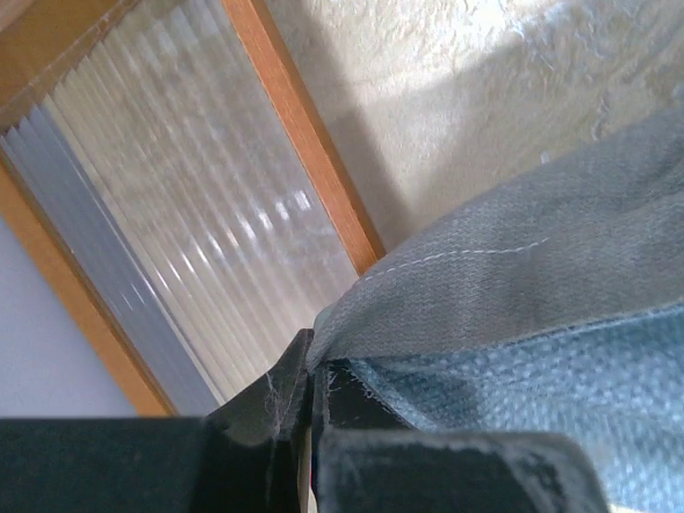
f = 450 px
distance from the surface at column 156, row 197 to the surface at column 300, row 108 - 10.5 cm.
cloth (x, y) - column 512, row 294
